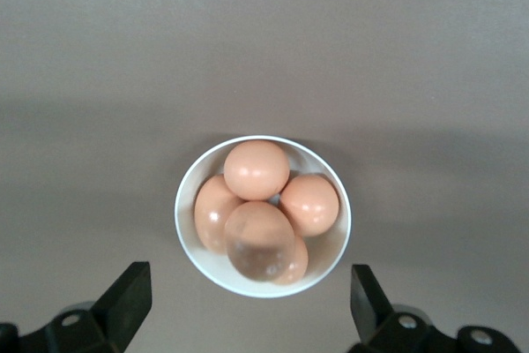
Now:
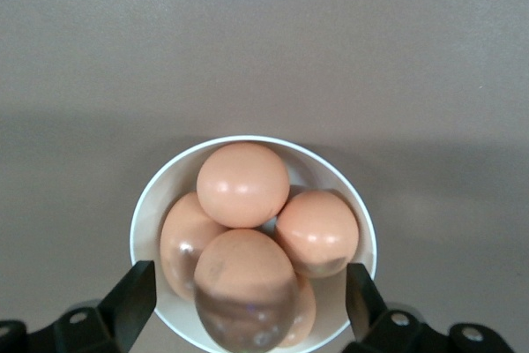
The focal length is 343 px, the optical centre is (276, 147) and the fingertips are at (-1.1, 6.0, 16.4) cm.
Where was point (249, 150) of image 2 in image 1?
[260, 146]
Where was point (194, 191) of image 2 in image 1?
[220, 174]
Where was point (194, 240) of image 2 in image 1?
[221, 209]
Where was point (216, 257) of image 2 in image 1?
[240, 218]
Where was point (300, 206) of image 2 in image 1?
[297, 185]
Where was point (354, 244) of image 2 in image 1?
[336, 212]
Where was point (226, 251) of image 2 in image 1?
[246, 215]
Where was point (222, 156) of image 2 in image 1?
[241, 150]
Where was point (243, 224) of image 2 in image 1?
[257, 198]
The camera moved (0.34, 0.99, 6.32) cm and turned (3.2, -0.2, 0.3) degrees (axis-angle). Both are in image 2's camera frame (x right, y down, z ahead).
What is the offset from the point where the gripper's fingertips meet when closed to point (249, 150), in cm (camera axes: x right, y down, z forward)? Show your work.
In image 1: (260, 146)
Lens distortion: small
Corrected for the turn = (260, 146) rotated by (-3.2, 0.2, -0.3) degrees = (261, 165)
Disparity in y = 165 − 150 = 15 px
Pixels from centre = 165 − 147 = 18 px
Depth = (focal length × move down − pixels from centre × move ahead) / disparity = (343 × 0.99 − 18 × 6.32) / 15 = (339.57 − 113.76) / 15 = 225.81 / 15 = 15.1 cm
Right of the camera = (x − centre x) × depth / focal length = (249 − 276) × 15.1 / 343 = -1.2 cm
Down from the camera = (y − centre y) × depth / focal length = (150 − 147) × 15.1 / 343 = 0.1 cm
Offset = (right, down, depth) − fingertips = (-1.2, 0.1, 15.1) − (-1.1, 6.0, 16.4) = (-0.1, -5.9, -1.3) cm
If I closed now, would that point be between the fingertips? no
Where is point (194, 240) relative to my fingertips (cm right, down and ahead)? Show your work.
In image 1: (221, 209)
Lens distortion: small
Corrected for the turn = (221, 209) rotated by (-3.2, 0.2, -0.3) degrees = (222, 229)
Disparity in x = 222 − 194 = 28 px
Pixels from centre = 222 − 276 = -54 px
Depth = (focal length × move right − pixels from centre × move ahead) / disparity = (343 × 0.34 − (-54) × 6.32) / 28 = (116.62 − (-341.28)) / 28 = 457.9 / 28 = 16.4 cm
Right of the camera = (x − centre x) × depth / focal length = (194 − 276) × 16.4 / 343 = -3.9 cm
Down from the camera = (y − centre y) × depth / focal length = (240 − 147) × 16.4 / 343 = 4.4 cm
Offset = (right, down, depth) − fingertips = (-3.9, 4.4, 16.4) − (-1.1, 6.0, 16.4) = (-2.8, -1.6, 0.0) cm
If I closed now, would that point be between the fingertips? maybe
